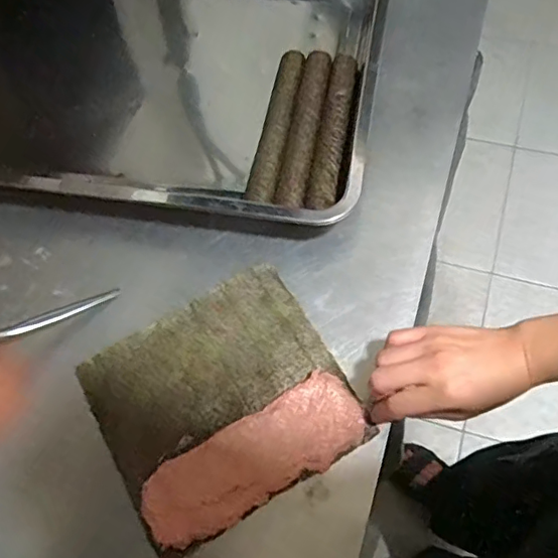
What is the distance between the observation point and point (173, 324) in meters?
0.520

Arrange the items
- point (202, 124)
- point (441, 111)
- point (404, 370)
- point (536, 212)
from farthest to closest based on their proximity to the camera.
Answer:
point (536, 212), point (202, 124), point (441, 111), point (404, 370)

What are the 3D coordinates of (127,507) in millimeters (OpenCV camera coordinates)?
(-120, 181, 453)

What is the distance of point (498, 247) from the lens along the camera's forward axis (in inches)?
56.52

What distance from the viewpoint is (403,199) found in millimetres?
559

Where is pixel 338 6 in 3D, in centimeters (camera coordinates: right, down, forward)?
(7.3, -33.3, 69.6)

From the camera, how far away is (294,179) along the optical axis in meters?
0.547

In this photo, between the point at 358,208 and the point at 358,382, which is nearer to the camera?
the point at 358,382

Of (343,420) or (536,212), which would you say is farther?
(536,212)

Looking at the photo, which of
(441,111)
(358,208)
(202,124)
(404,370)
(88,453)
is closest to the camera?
(404,370)

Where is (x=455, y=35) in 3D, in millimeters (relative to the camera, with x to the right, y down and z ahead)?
(202, -278, 652)

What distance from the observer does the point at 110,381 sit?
0.496 m

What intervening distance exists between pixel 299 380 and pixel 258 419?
0.049 m

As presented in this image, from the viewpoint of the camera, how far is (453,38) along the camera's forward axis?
2.134 ft

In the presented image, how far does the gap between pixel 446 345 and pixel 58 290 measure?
36.0cm

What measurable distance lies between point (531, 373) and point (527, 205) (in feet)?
3.895

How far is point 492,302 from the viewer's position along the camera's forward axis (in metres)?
1.364

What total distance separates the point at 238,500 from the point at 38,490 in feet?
0.539

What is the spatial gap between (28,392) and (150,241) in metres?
0.177

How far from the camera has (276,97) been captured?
0.606 m

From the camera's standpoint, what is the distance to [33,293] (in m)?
0.550

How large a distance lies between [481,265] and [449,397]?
107.4 centimetres

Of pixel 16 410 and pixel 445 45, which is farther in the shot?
pixel 445 45
